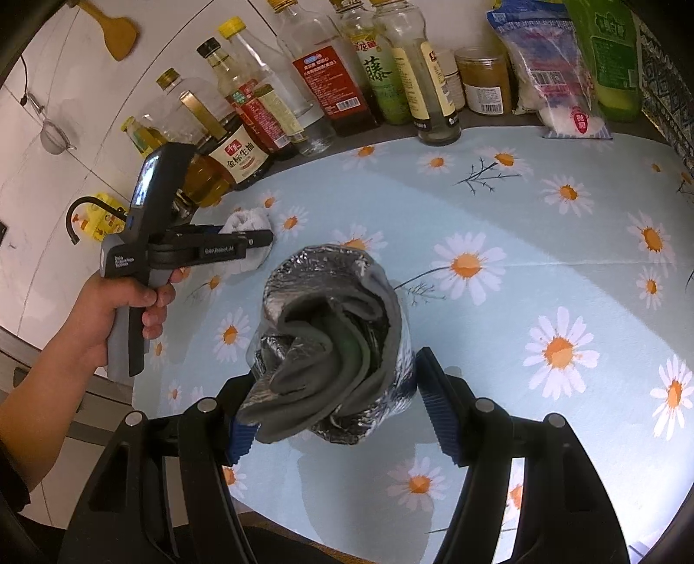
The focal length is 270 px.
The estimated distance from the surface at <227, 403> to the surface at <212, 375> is 22.2 centimetres.
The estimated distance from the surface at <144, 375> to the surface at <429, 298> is 44.5 centimetres.
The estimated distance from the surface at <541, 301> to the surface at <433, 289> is 8.5 centimetres.
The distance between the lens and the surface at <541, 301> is 15.1 centimetres.
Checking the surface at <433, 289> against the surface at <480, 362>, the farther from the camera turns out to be the surface at <433, 289>.
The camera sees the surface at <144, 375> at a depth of 33.6 centimetres.
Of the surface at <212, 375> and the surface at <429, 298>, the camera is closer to the surface at <429, 298>.
